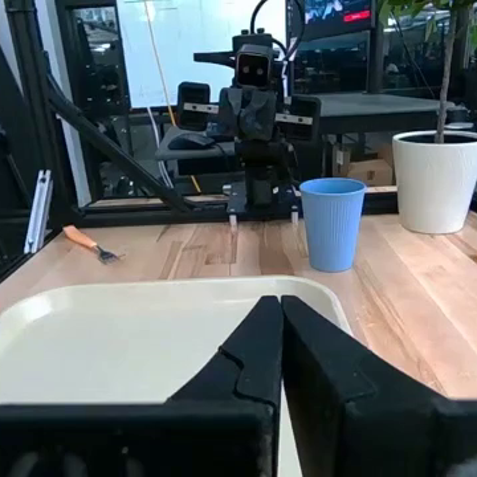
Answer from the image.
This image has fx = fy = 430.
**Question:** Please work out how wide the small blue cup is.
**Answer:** About 6 cm.

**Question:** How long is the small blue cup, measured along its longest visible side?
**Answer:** It's about 12 cm long.

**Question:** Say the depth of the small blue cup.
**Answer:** 50 cm or so.

